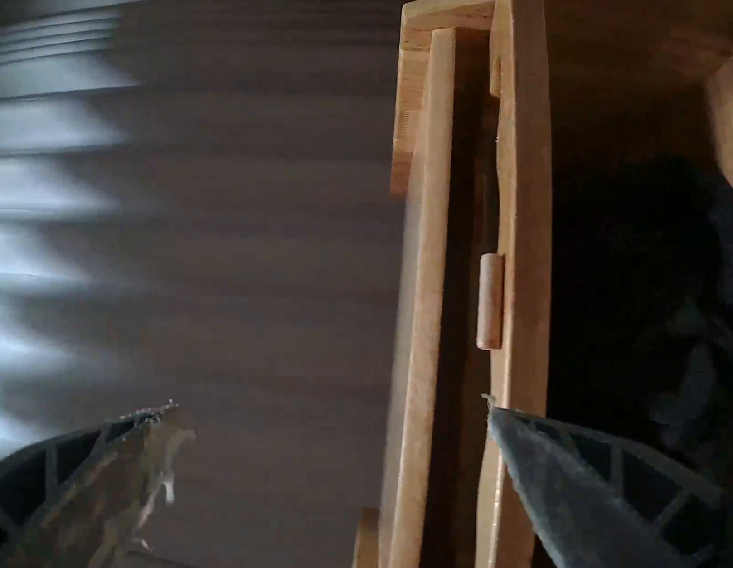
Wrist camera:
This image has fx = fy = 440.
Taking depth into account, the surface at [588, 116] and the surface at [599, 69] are 5.5 cm apart.
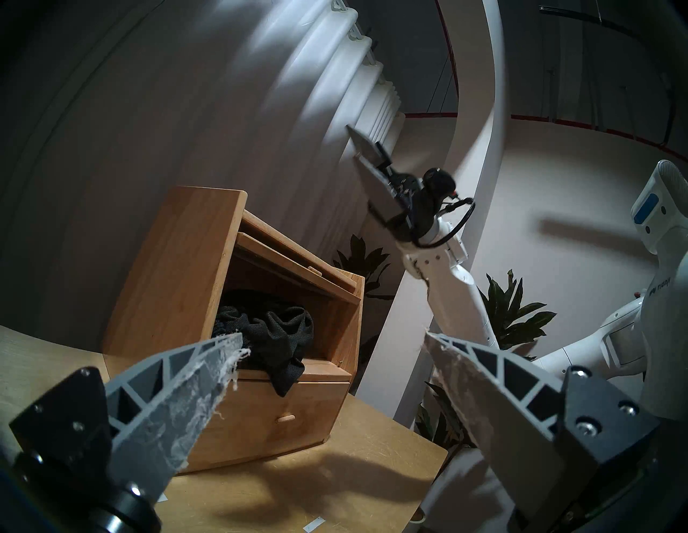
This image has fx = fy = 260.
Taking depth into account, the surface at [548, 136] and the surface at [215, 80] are 229.3 cm apart.
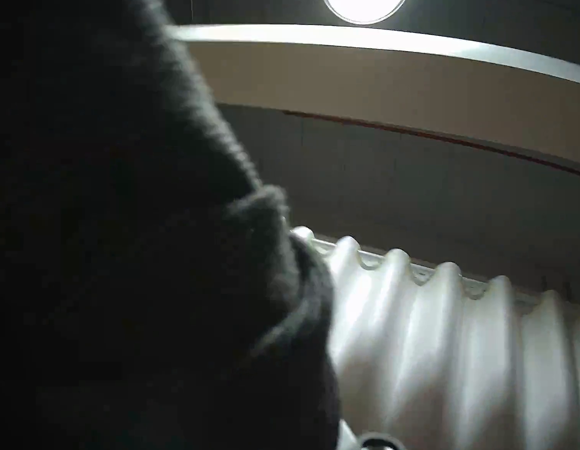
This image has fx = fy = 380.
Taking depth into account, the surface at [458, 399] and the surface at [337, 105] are 100.9 cm apart.
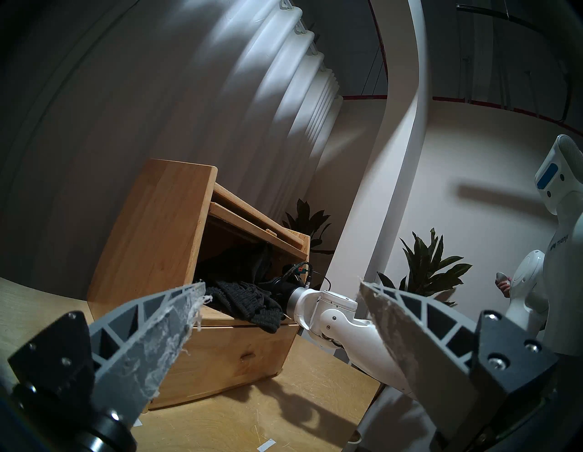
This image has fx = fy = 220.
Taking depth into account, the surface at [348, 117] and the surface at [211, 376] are 258.1 cm apart.
